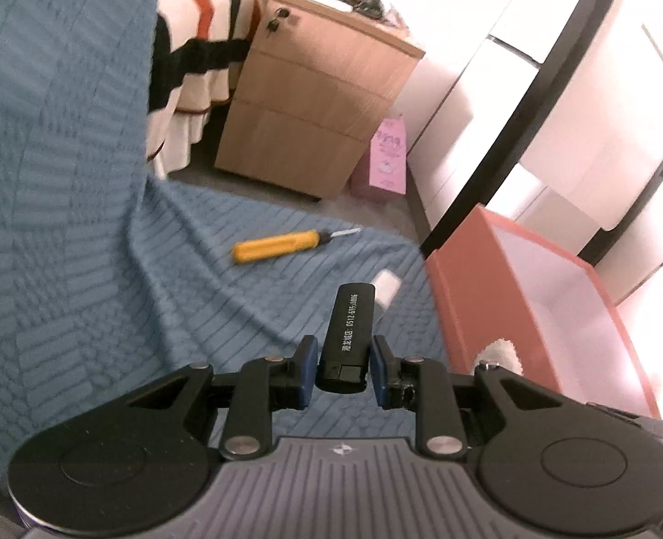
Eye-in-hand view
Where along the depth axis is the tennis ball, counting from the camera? I'd need a view that shows the tennis ball, and this one doesn't.
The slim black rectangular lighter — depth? About 153 mm.
